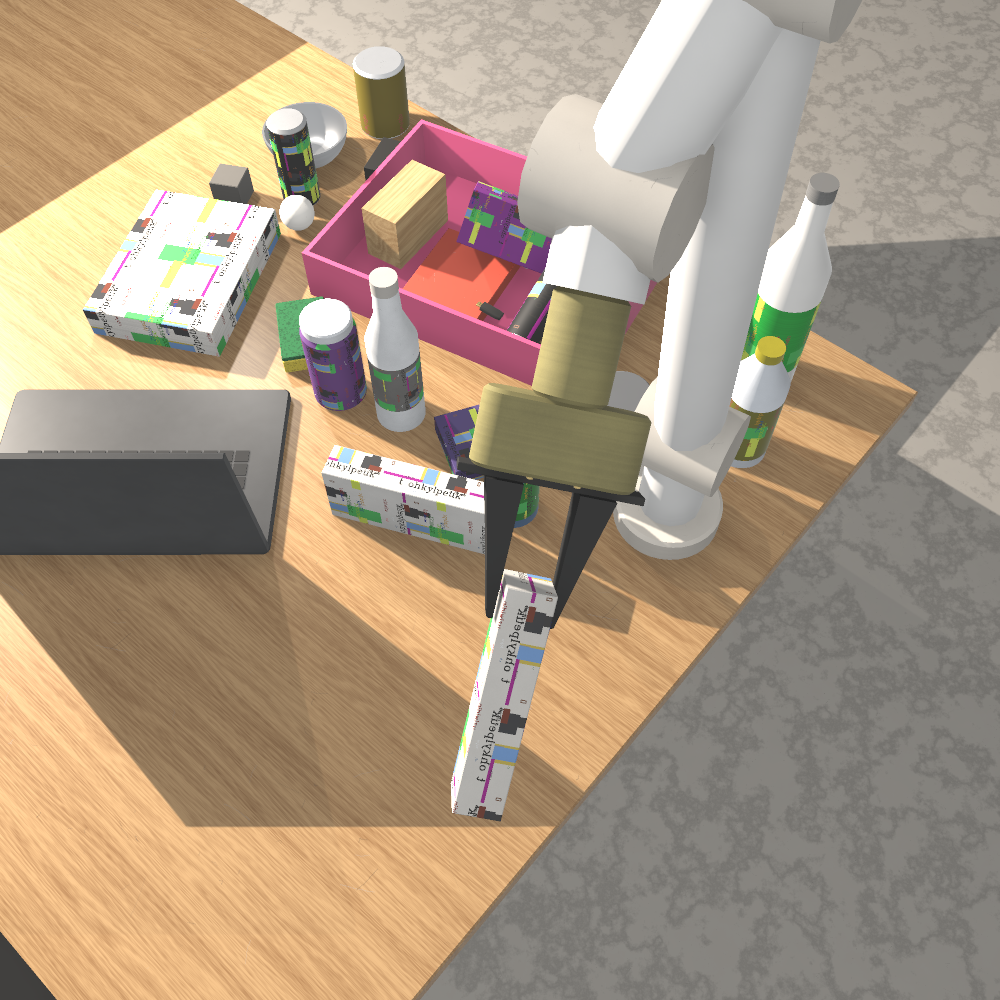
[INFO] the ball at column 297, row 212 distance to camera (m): 1.40
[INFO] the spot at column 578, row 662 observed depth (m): 1.09
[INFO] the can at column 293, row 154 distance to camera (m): 1.38
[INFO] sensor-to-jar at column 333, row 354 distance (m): 1.17
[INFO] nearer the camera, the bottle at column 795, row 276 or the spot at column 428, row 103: bottle at column 795, row 276
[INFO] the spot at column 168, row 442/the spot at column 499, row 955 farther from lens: spot at column 499, row 955
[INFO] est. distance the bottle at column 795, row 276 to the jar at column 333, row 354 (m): 0.52
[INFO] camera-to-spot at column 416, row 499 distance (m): 1.10
